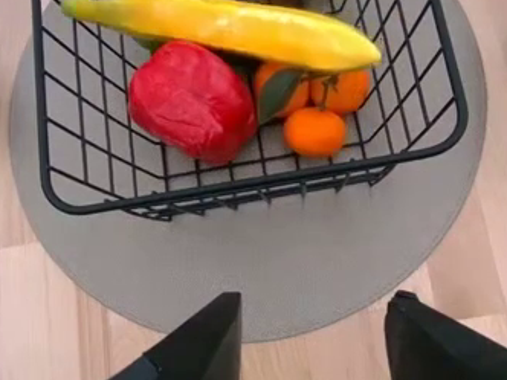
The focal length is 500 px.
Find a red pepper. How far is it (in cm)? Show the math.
Position in the image: (191, 106)
Edge pixels: (145, 64), (245, 142)
Size in pixels = sqrt((245 - 145)^2 + (142 - 64)^2) = 127 px
Real size: about 8.3 cm
Depth = focal length * real size / size in pixels = 500 * 8.3 / 127 = 32.7 cm
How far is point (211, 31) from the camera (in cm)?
31.9
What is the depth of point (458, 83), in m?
0.252
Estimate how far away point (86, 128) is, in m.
0.398
